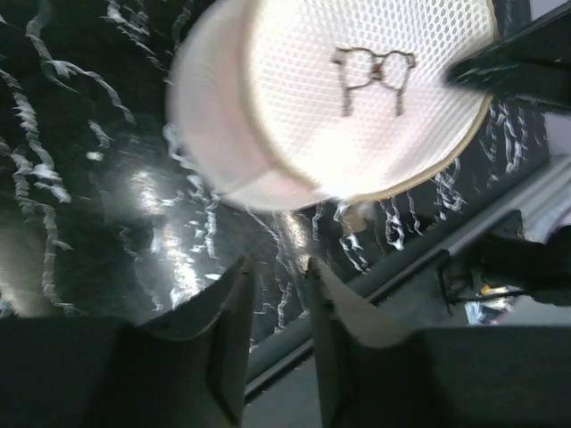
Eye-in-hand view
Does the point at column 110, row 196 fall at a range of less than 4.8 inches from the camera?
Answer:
nope
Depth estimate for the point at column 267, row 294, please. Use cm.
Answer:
about 31.1 centimeters
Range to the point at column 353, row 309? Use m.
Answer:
about 0.087 meters
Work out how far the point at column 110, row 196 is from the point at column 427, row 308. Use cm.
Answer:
about 37.2 centimeters
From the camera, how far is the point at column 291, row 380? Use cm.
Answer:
about 32.9 centimeters
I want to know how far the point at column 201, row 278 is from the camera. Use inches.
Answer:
about 11.0 inches
